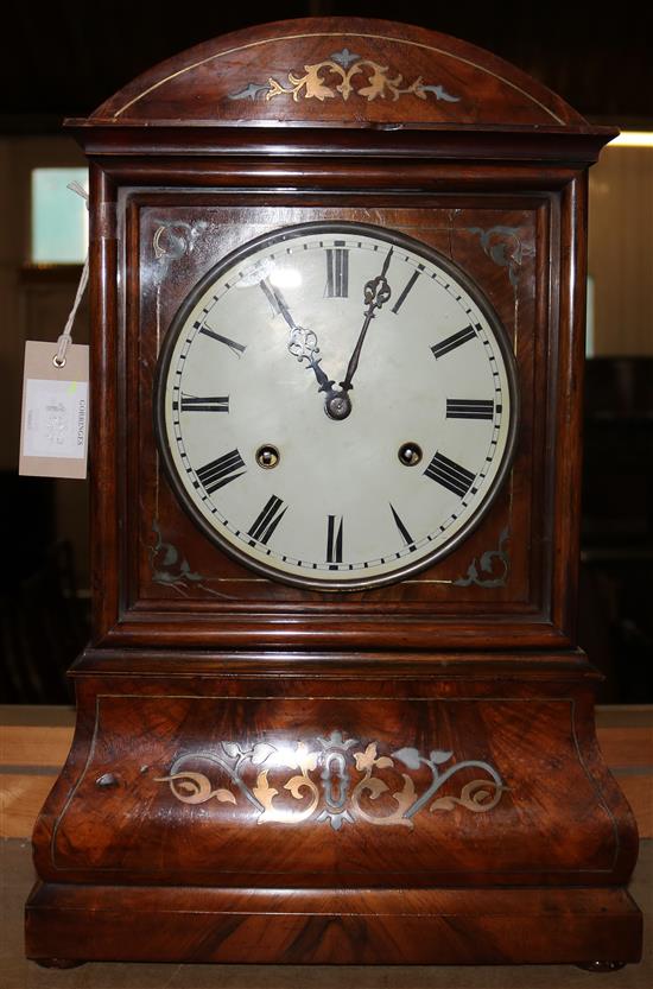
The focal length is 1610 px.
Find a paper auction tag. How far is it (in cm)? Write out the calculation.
Position in the image: (55, 412)
Edge pixels: (54, 476), (55, 343)
Span in the image = √((55 − 54)² + (476 − 343)²) = 133 px
True span ≈ 7.1 cm
Distance = focal length × true span ÷ span in the image = 1610 × 7.1 ÷ 133 = 85.9 cm
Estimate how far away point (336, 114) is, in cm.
80.7
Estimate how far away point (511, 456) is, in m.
0.825
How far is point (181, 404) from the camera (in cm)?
82.0
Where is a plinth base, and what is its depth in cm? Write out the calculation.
Position in the image: (330, 926)
Edge pixels: (31, 921), (639, 926)
Span in the image = √((639 − 31)² + (926 − 921)²) = 608 px
True span ≈ 29.7 cm
Distance = focal length × true span ÷ span in the image = 1610 × 29.7 ÷ 608 = 78.6 cm
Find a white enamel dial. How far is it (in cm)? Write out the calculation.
Position in the image: (337, 405)
Edge pixels: (287, 227), (384, 583)
Span in the image = √((384 − 287)² + (583 − 227)²) = 369 px
True span ≈ 18.9 cm
Distance = focal length × true span ÷ span in the image = 1610 × 18.9 ÷ 369 = 82.5 cm
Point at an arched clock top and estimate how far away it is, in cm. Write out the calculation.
Position in the image: (337, 82)
Edge pixels: (99, 107), (583, 121)
Span in the image = √((583 − 99)² + (121 − 107)²) = 484 px
True span ≈ 24.4 cm
Distance = focal length × true span ÷ span in the image = 1610 × 24.4 ÷ 484 = 81.2 cm
